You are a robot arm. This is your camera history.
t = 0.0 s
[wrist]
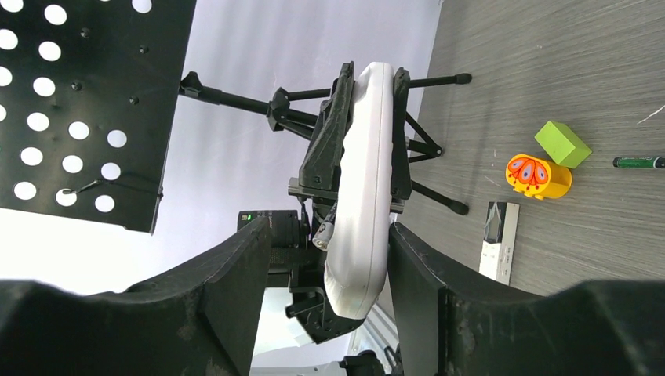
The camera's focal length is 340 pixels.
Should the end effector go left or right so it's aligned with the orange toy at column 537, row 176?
Right
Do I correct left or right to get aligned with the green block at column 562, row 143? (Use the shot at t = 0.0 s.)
Right
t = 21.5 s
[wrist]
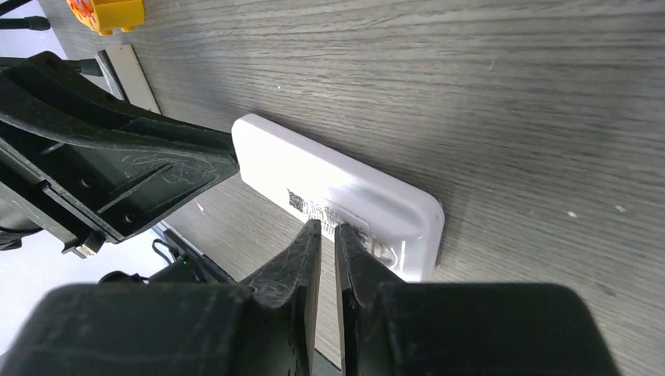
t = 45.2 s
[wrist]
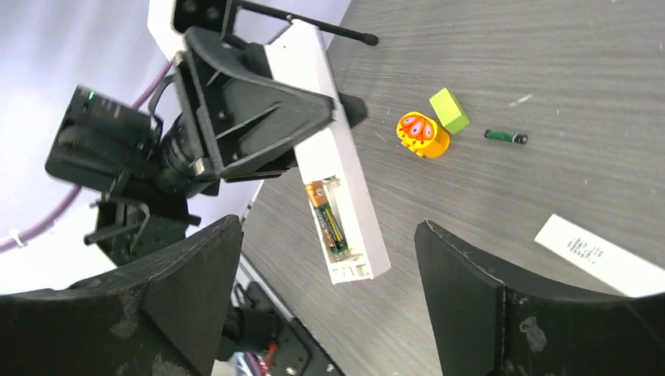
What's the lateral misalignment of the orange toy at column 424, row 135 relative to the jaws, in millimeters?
Right 110 millimetres
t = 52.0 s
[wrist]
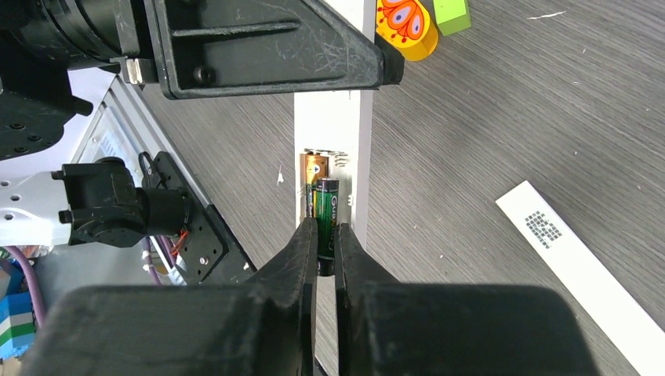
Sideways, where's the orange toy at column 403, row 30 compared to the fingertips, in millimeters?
Right 63 millimetres
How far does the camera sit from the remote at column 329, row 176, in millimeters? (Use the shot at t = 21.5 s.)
About 149 millimetres
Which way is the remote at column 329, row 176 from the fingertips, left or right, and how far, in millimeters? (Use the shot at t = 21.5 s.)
Right 1 millimetre
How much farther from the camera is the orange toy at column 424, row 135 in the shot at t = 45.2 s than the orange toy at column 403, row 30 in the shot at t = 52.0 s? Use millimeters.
106 millimetres
